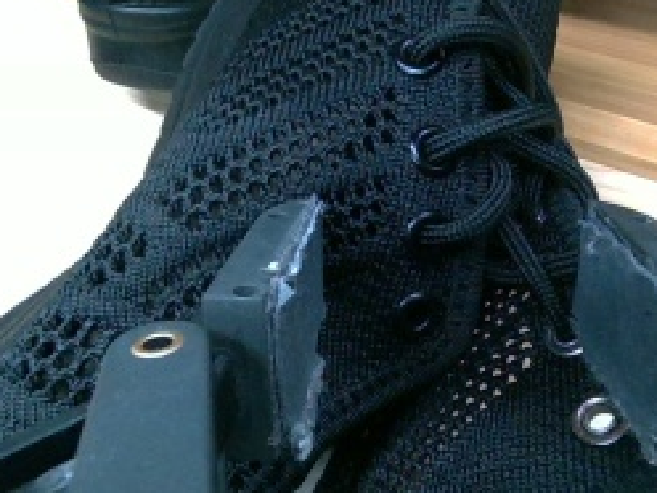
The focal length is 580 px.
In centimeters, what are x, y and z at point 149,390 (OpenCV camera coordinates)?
(-1.9, 1.5, 6.5)

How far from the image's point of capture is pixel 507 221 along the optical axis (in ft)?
0.368

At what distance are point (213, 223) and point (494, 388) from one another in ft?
0.219

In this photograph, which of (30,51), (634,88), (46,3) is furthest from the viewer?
(46,3)

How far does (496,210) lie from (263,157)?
2.05 inches

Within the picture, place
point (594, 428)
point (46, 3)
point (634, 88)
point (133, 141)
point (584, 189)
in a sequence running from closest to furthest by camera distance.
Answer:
point (594, 428) < point (584, 189) < point (634, 88) < point (133, 141) < point (46, 3)

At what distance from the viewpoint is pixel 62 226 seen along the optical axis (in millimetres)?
252

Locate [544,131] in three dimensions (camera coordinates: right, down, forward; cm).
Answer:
(4.8, -2.5, 12.1)

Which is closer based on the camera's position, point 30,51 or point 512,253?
point 512,253

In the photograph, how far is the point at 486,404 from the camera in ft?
0.358

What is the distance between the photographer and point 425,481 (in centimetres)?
10.7

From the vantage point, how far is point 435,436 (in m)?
0.111

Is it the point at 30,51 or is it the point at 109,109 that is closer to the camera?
the point at 109,109

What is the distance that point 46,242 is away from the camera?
248 millimetres

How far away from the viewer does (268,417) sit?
0.262ft

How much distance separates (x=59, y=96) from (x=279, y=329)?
0.279 m

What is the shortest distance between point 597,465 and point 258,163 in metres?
0.091

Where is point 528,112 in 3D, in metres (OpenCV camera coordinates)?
(0.042, -0.028, 0.116)

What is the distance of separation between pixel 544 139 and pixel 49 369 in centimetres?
11.4

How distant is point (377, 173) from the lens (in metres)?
0.118

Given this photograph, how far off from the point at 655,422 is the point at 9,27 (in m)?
0.398

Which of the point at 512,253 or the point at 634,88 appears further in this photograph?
the point at 634,88

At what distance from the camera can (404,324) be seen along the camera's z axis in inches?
4.39
